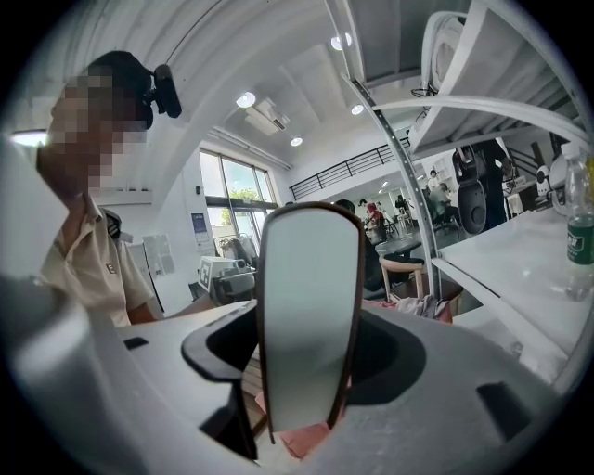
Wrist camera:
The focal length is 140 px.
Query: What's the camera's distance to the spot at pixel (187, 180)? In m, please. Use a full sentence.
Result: The range from the camera to the spot at pixel (187, 180) is 2.707 metres.
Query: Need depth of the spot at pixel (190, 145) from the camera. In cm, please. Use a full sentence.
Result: The range from the camera to the spot at pixel (190, 145) is 124.4 centimetres.
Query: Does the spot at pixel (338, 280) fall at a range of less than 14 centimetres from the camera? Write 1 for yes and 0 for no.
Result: 1
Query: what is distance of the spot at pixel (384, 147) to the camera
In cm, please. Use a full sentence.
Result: Measured from the camera, the spot at pixel (384, 147) is 479.4 centimetres away.
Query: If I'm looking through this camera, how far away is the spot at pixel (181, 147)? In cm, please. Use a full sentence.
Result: From where the picture was taken, the spot at pixel (181, 147) is about 120.0 centimetres away.
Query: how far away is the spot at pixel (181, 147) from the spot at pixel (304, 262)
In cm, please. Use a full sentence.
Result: The vector from the spot at pixel (304, 262) to the spot at pixel (181, 147) has a length of 205.9 centimetres.
